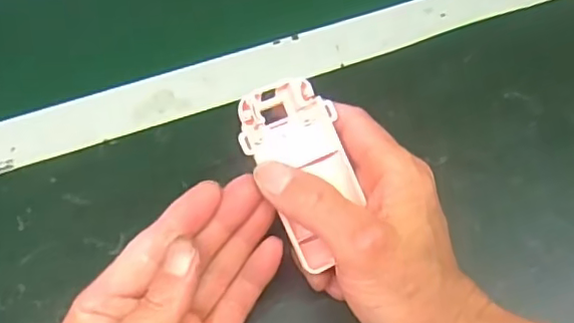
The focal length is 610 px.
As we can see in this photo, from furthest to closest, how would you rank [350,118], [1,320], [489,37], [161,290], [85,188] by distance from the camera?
[489,37], [85,188], [1,320], [350,118], [161,290]

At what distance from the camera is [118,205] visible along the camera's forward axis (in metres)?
0.379

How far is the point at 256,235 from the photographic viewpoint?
1.011 feet

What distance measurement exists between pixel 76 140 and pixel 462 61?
0.871ft

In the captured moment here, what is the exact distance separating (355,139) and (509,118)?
14.3 cm

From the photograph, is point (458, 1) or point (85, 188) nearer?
point (85, 188)

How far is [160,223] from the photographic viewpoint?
0.289m

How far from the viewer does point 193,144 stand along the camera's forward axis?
1.270 ft

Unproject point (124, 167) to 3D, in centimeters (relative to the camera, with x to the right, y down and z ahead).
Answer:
(-10.1, 0.3, 38.7)

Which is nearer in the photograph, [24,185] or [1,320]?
[1,320]

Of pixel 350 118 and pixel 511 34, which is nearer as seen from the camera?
pixel 350 118

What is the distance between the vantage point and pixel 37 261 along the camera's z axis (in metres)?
0.366

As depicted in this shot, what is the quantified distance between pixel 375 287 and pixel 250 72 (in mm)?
205

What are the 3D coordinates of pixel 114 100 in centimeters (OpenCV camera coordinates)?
(-11.8, -4.2, 42.5)

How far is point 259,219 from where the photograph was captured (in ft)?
1.004

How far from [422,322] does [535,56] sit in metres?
0.233

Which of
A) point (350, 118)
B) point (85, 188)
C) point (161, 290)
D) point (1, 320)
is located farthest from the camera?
point (85, 188)

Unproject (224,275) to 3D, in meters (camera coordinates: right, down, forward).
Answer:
(-0.031, 0.057, 0.308)

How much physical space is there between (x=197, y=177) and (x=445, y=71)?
182 millimetres

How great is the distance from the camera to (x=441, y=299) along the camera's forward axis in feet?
0.931

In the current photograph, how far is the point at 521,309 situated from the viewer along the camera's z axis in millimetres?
345

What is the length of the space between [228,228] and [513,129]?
207 mm

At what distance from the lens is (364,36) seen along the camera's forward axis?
445 millimetres
